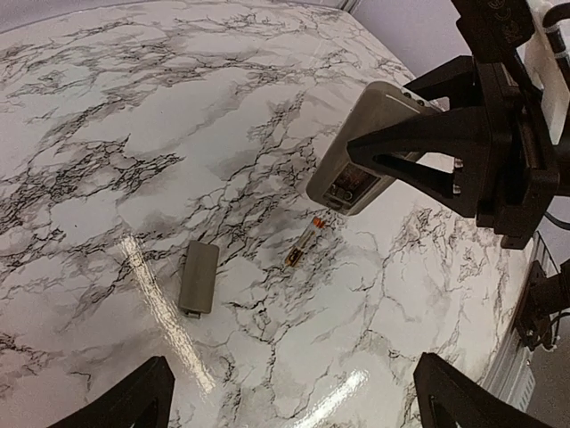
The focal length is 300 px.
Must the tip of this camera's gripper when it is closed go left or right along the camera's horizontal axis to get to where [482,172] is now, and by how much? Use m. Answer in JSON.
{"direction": "right", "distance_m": 0.085}

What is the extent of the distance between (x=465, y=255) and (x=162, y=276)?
1.195 feet

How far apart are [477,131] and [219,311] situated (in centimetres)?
19.6

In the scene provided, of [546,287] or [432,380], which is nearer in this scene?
[432,380]

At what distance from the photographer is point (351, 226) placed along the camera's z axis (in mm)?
297

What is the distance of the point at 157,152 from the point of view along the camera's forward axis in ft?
0.810

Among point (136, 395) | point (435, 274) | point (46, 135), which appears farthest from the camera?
point (435, 274)

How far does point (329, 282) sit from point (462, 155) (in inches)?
6.69

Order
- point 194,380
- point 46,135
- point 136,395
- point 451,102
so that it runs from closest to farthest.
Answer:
point 136,395 < point 451,102 < point 194,380 < point 46,135

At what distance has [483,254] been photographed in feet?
1.243

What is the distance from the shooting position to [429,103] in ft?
0.450

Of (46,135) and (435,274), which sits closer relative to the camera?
(46,135)

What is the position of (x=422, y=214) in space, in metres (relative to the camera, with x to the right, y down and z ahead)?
(0.166, -0.007, 0.354)

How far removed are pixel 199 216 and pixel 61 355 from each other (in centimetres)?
15.3

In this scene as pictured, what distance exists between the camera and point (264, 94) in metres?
0.337

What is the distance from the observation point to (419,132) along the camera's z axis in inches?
4.96

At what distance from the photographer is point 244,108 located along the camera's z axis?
314 millimetres

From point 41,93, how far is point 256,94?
247 millimetres

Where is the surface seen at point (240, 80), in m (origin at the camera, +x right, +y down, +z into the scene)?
(-0.060, -0.168, 0.333)

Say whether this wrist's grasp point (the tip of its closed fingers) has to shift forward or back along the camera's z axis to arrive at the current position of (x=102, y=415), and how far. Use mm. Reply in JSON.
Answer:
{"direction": "back", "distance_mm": 39}

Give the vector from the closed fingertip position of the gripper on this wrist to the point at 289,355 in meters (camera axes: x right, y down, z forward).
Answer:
(-0.002, 0.050, 0.121)

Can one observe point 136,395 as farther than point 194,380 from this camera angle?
No

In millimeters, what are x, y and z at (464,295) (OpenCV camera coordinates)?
(217, 94, 324)

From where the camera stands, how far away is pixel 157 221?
0.220 meters

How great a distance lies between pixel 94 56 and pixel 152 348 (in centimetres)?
32.2

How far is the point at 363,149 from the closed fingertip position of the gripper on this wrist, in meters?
0.117

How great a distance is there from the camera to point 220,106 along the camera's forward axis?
300 millimetres
